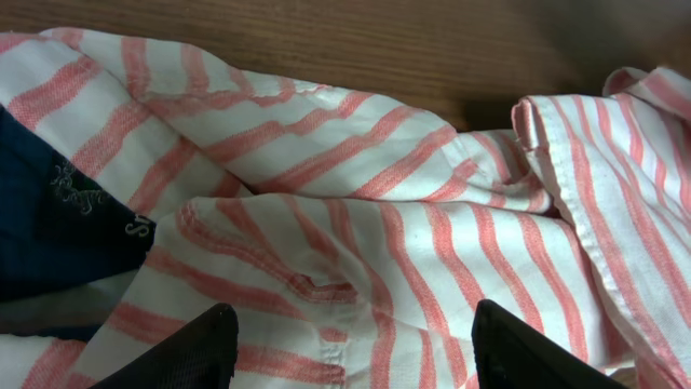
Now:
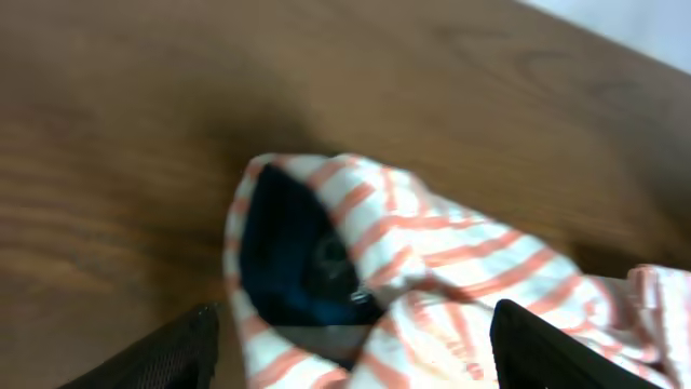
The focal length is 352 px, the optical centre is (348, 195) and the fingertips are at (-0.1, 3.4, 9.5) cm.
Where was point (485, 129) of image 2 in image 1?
out of view
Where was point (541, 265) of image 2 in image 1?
[393, 127]
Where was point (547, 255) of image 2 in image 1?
[403, 113]
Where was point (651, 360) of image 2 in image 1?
[543, 208]
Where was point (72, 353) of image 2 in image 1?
out of view
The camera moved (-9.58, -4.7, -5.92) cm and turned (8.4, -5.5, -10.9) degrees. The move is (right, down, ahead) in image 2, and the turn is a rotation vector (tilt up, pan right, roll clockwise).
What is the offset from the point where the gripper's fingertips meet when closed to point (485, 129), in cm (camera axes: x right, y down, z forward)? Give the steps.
Match in image 1: out of view, so can't triangulate
Depth ≈ 30.0 cm
Right of the camera = (x − centre x) × depth ÷ focal length = (485 − 348) × 30.0 ÷ 352 = 11.7 cm
Down from the camera = (y − centre y) × depth ÷ focal length = (129 − 195) × 30.0 ÷ 352 = -5.6 cm
Offset = (right, down, depth) − fingertips = (11.7, -5.6, 30.0) − (-0.1, 3.4, 9.5) = (11.8, -9.0, 20.5) cm
Is that point where the fingertips would close? no
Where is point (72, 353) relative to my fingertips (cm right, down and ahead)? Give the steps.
Match in image 1: out of view, so can't triangulate
Depth ≈ 15.1 cm
Right of the camera ≈ -12.0 cm
Down from the camera ≈ 6.9 cm
Offset = (right, down, depth) − fingertips = (-12.0, 6.9, 15.1) − (-0.1, 3.4, 9.5) = (-11.9, 3.5, 5.6) cm
Is that point where the fingertips would close? no
